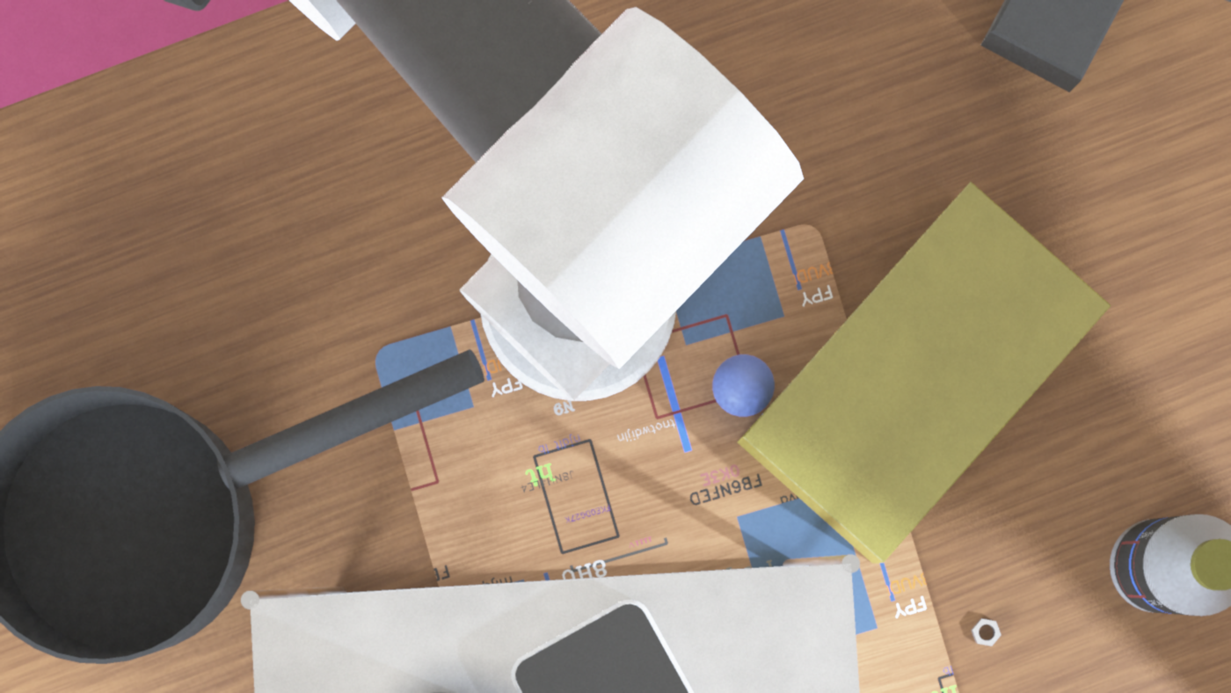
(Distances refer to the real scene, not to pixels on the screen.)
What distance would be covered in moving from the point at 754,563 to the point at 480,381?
0.235 metres

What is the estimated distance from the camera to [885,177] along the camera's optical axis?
1790 millimetres

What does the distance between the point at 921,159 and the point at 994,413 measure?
0.189 m

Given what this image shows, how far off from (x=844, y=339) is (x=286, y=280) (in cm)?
36.8

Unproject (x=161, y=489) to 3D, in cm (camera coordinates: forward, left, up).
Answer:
(176.8, 29.3, -9.2)

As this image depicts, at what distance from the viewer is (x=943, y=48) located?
1.798m

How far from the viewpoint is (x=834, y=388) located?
1.705m

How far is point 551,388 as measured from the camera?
1.742 m

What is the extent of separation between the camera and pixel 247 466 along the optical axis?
167.7 cm

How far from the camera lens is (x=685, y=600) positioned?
4.338ft

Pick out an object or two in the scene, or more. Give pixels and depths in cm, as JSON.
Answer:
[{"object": "bottle", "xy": [1175, 565], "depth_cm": 161.8}, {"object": "box", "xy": [924, 374], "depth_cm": 170.6}]

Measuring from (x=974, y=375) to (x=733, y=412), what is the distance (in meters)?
0.156

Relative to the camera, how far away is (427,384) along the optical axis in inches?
65.28

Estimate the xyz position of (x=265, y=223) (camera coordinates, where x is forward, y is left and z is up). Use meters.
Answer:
(1.787, 0.229, 0.080)

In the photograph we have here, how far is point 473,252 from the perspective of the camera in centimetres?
178.5
